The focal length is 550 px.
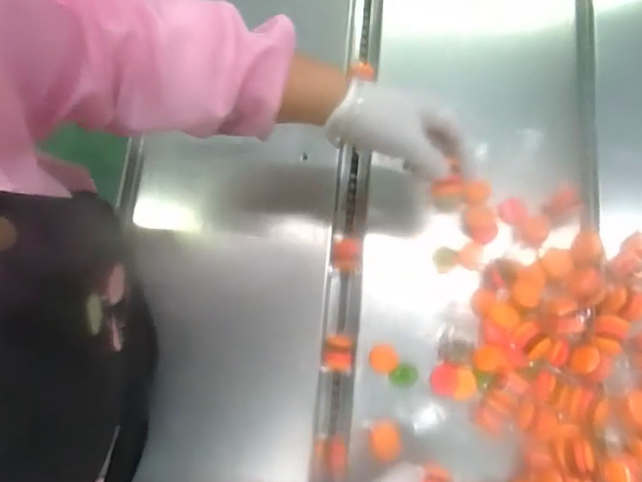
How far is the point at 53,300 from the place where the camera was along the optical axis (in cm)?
27.7

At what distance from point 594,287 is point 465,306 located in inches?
4.72

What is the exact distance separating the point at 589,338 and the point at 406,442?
197 millimetres

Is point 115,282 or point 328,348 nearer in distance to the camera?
point 115,282

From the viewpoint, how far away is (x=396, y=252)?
1.996 feet

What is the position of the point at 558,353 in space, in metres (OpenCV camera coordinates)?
(0.220, 0.104, 0.514)

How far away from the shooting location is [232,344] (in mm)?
614

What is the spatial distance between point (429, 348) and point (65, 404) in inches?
14.38

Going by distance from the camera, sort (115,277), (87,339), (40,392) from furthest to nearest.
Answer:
1. (115,277)
2. (87,339)
3. (40,392)

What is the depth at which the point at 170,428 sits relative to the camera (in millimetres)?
563

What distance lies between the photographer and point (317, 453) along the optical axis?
0.539 m

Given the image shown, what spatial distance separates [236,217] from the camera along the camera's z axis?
2.132 feet

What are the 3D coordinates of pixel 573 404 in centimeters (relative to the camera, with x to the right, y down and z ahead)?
(23.5, 15.2, 51.6)

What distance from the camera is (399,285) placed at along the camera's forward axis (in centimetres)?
59.5

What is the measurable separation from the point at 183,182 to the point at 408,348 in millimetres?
317

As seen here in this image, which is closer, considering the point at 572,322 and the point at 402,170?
the point at 572,322

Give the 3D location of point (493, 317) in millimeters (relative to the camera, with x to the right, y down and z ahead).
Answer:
(171, 76, 548)

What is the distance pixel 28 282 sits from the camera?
0.263 metres

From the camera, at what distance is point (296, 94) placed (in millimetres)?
449

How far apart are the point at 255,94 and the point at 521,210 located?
320 millimetres

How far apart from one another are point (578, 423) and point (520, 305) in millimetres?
119

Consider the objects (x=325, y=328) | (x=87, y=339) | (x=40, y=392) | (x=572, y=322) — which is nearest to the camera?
(x=40, y=392)

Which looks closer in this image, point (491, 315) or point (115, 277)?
point (115, 277)
